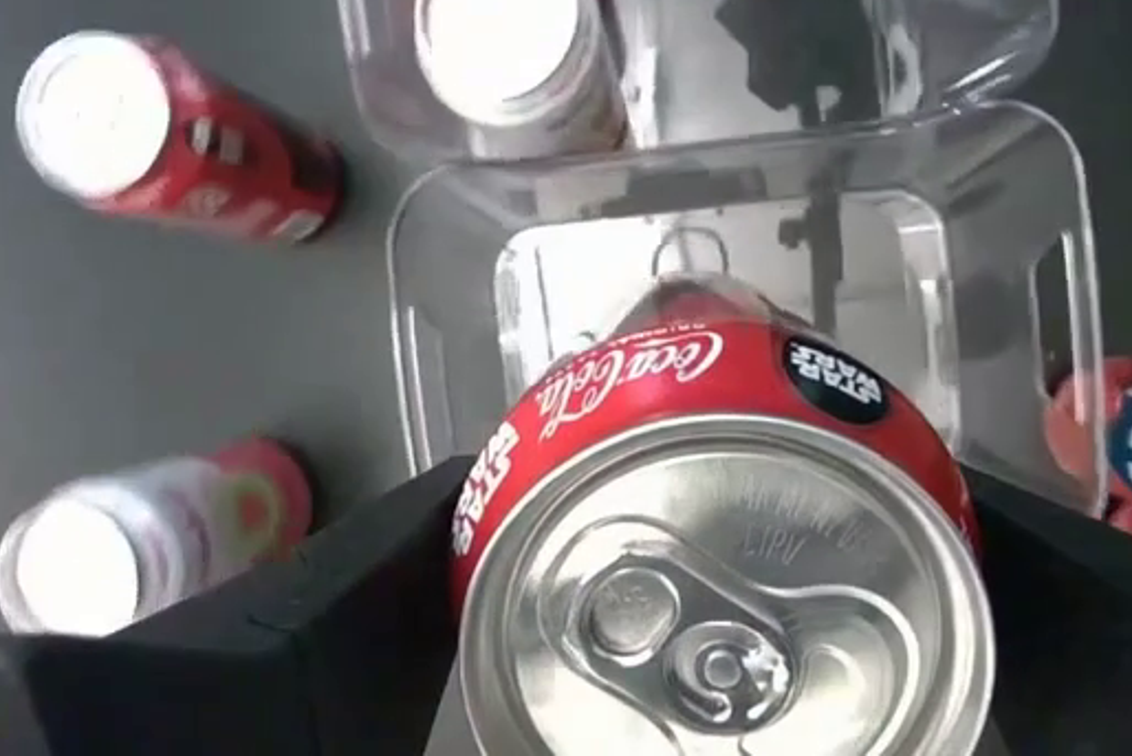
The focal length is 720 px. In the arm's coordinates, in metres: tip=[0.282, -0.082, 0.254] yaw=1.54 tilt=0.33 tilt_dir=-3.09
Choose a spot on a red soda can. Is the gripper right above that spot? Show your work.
Red soda can: pixel (710, 516)
Spot straight below the gripper: (714, 490)
Gap right in the image ≈ -0.003 m
Gap up in the image ≈ 0.004 m
Image right, in the arm's axes = (cos(yaw), sin(yaw)) = (cos(1.54), sin(1.54)) = (0.031, 1.000)
Image up, in the arm's axes = (-sin(yaw), cos(yaw)) = (-1.000, 0.031)
Move = gap right · image right + gap up · image up = -0.003 · (0.031, 1.000) + 0.004 · (-1.000, 0.031) = (-0.004, -0.003) m
Target = tip + move = (0.282, -0.082) + (-0.004, -0.003) = (0.278, -0.085) m
Length of the move = √((-0.004)² + (-0.003)²) = 0.005 m
Lined up (within 0.02 m)? 0.005 < 0.02, so yes
